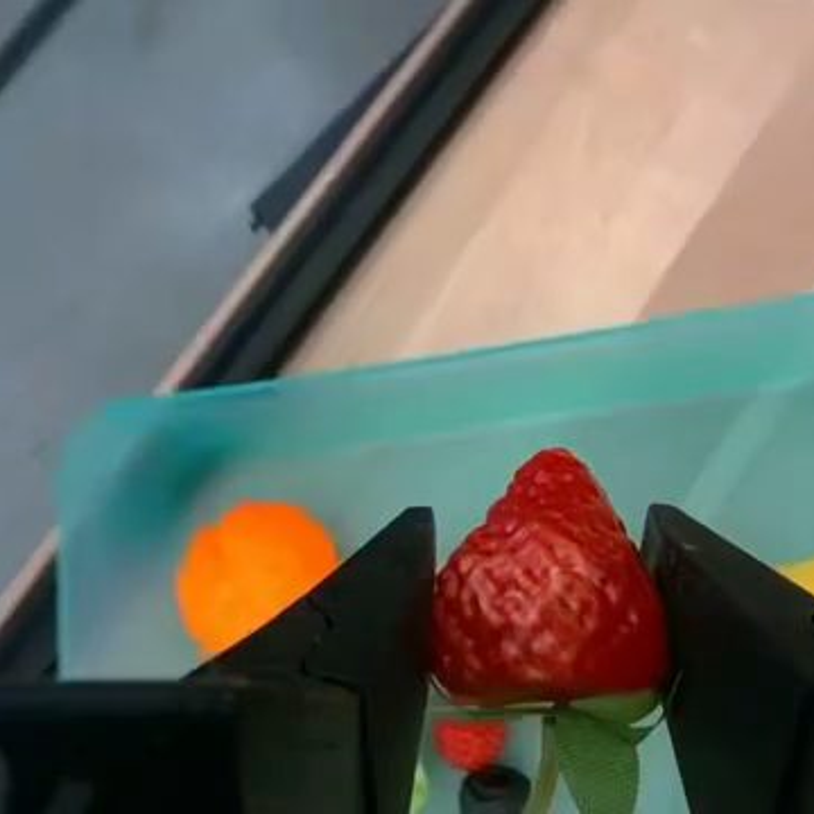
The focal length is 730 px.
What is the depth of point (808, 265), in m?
0.259
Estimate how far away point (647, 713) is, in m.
0.088
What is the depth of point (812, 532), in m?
0.238
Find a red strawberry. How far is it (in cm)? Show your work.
Pixel: (471, 742)
Endpoints: (436, 745), (502, 747)
Size in pixels = sqrt((502 - 436)^2 + (747 - 745)^2) = 66 px
Actual size ≈ 2.0 cm
Distance = focal length * actual size / size in pixels = 730 * 2.0 / 66 = 22.1 cm
